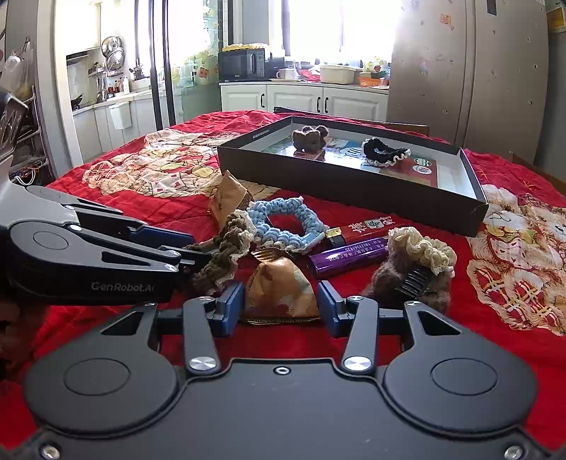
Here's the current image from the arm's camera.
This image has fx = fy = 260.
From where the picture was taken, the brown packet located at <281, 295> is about 5.7 inches away.
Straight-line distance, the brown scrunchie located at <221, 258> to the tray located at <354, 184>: 6.5 inches.
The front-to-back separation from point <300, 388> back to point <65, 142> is 37.9 inches.
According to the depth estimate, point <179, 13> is 60.5 inches from the camera.
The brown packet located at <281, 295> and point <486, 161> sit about 21.1 inches from each other.
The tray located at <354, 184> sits 10.1 inches from the camera.
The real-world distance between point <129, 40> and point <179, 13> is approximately 74.0 inches.
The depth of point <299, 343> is 5.4 inches.
